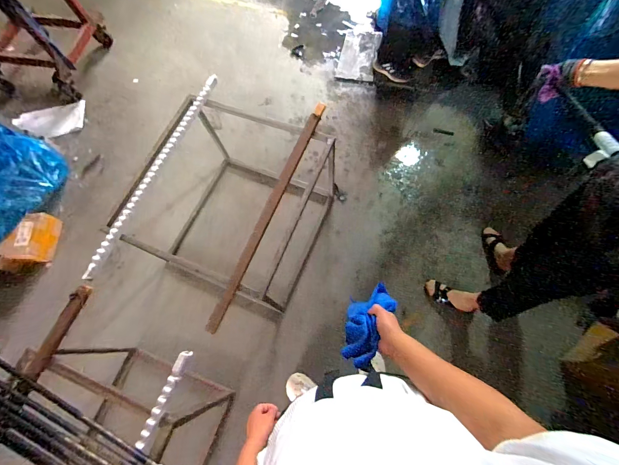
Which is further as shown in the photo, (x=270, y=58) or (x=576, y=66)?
(x=270, y=58)

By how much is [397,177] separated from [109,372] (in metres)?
1.639

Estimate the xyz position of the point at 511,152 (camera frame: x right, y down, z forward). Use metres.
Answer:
(0.947, -0.375, 1.357)

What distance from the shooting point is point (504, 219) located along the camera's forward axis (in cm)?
126.9

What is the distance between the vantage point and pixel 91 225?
5.195ft

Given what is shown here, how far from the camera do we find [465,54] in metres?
1.526

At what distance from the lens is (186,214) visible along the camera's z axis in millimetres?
1525

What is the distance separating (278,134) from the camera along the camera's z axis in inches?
68.35

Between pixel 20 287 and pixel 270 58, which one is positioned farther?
pixel 270 58

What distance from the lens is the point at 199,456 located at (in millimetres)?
1280

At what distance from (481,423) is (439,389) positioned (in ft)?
0.230

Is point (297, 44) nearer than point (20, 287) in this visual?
No

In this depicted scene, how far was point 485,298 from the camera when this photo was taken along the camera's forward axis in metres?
1.099

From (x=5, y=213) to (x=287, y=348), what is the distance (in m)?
1.499

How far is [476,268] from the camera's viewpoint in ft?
4.271

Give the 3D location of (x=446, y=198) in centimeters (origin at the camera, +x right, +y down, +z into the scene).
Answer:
(70.0, -17.5, 148.6)

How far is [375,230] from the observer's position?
144.8cm

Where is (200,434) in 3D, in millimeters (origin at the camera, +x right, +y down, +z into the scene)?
(-497, 916, 1321)

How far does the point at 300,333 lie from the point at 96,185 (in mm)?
1393

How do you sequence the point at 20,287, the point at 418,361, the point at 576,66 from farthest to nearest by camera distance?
1. the point at 20,287
2. the point at 576,66
3. the point at 418,361

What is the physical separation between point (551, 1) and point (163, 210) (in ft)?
6.433

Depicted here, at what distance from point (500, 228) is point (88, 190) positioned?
2125 mm

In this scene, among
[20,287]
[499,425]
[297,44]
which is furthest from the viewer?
[297,44]
